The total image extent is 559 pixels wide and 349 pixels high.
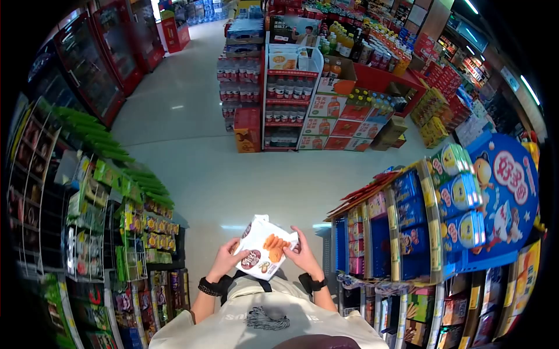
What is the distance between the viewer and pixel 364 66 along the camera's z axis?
1142 mm

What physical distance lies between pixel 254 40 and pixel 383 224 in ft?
4.621

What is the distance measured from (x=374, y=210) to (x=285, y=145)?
119.1 cm

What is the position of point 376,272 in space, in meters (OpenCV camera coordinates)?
(0.468, 0.431, 0.697)

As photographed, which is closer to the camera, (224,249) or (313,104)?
(224,249)

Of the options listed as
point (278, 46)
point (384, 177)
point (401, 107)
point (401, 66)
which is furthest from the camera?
point (401, 107)

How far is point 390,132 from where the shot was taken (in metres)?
1.718

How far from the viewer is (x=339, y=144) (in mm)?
1822

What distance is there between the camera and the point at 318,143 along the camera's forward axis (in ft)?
5.874

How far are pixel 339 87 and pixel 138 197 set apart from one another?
1.380m

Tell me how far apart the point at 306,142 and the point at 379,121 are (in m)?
0.792

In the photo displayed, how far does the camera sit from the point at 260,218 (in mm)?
464

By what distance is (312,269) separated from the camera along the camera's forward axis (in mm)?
459

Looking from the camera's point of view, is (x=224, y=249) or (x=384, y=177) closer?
(x=224, y=249)

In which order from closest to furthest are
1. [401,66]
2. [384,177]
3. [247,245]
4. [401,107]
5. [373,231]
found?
[247,245] → [384,177] → [373,231] → [401,66] → [401,107]

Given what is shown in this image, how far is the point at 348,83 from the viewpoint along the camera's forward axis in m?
1.077

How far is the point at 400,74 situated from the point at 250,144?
1640 millimetres

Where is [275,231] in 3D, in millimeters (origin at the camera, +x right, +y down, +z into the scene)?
(-11, 129, 470)

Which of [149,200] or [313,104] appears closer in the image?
[149,200]

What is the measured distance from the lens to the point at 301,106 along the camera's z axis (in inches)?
50.87

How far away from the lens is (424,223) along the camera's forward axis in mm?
429

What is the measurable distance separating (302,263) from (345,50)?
143.0cm

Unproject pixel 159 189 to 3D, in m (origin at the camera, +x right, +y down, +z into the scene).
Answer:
(-0.609, 0.032, 0.766)
